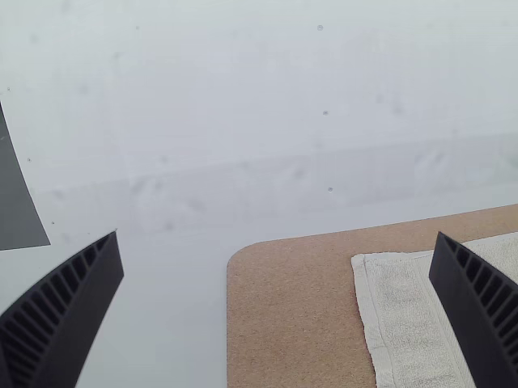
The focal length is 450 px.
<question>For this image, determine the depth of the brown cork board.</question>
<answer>368 mm.</answer>
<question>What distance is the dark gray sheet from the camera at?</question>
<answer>865 mm.</answer>
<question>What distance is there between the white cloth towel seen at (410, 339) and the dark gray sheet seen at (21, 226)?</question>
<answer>881 mm.</answer>
